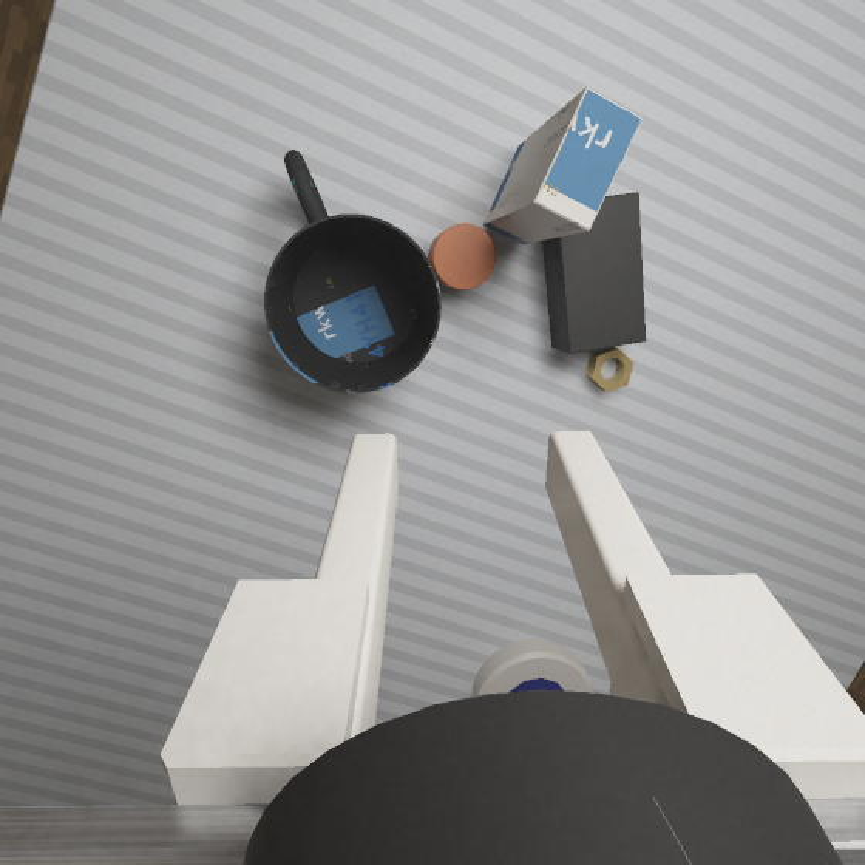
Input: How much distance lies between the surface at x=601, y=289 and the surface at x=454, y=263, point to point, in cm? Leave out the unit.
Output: 8.9
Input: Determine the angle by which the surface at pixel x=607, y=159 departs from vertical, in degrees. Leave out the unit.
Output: 90
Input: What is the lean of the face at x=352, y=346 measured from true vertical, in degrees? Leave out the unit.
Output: 90
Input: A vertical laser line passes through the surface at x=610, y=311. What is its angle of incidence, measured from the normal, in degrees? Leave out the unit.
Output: 0
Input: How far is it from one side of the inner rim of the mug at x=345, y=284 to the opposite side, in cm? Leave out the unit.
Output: 8.6
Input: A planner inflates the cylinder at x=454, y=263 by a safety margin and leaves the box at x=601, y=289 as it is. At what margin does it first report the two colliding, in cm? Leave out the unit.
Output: 3.7
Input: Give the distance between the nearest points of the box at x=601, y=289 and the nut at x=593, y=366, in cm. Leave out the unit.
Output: 0.6
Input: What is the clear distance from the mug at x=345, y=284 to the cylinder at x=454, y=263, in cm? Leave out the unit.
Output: 0.7
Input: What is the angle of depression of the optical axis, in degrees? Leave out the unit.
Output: 75
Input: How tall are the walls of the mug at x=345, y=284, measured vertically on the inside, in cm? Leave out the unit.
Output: 7.6
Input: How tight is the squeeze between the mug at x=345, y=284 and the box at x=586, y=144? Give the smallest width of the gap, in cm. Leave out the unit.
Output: 4.8
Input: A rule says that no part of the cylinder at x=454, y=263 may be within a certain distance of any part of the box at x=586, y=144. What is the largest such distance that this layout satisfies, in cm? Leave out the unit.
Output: 0.7
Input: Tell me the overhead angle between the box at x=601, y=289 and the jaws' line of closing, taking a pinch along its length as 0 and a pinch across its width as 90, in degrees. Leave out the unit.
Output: 83
